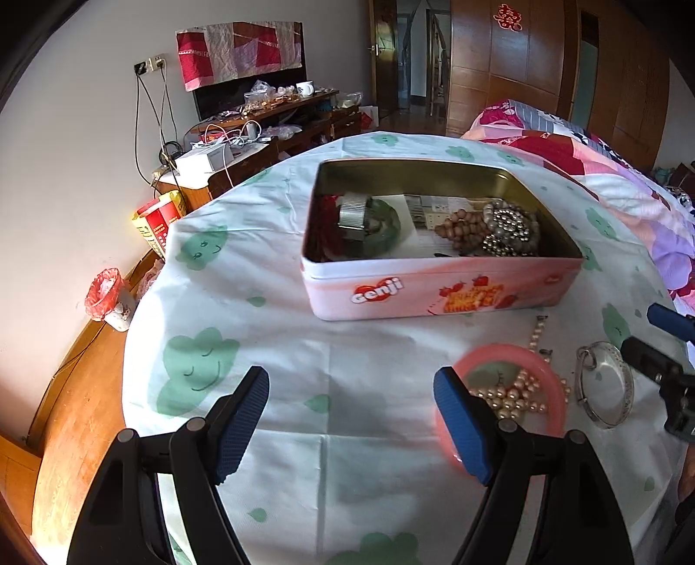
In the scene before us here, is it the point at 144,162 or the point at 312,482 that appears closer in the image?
the point at 312,482

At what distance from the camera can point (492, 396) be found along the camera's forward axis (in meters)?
0.120

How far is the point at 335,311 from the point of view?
0.159 m

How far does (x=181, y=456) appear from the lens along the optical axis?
5.3 cm

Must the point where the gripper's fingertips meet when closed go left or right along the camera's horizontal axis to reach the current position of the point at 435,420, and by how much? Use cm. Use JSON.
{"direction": "right", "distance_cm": 4.3}

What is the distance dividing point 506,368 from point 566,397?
4.9cm

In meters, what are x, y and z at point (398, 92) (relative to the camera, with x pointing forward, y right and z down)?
(2.928, 0.682, -2.951)

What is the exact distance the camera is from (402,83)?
301.5 cm

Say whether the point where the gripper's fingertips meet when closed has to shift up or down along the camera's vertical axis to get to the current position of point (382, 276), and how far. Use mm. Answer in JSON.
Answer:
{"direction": "up", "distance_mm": 47}

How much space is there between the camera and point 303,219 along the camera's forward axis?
0.236 m

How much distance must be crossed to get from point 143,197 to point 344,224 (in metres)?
1.333

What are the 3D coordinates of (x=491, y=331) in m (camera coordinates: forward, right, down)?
(0.154, 0.091, 0.021)

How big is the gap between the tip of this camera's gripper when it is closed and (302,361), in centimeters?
2.8

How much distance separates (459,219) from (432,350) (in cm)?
11.2

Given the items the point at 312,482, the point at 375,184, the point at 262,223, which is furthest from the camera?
the point at 375,184

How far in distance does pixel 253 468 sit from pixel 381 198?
25.0 centimetres

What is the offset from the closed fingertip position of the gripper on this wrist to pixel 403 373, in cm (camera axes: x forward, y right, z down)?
(1.0, 2.9, 0.6)

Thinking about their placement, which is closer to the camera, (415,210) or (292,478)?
(292,478)

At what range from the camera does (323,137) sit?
146.6cm

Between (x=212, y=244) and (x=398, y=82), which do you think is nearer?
(x=212, y=244)

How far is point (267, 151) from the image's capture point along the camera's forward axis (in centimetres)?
104.4

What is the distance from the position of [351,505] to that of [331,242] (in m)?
0.167

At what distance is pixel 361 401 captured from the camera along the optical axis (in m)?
0.129

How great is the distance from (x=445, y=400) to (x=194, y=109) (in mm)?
1553

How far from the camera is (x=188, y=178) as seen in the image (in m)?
0.870

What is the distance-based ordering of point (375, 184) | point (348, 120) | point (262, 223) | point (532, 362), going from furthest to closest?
point (348, 120), point (375, 184), point (262, 223), point (532, 362)

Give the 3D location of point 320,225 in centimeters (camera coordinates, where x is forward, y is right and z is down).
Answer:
(19.3, -2.2, -5.4)
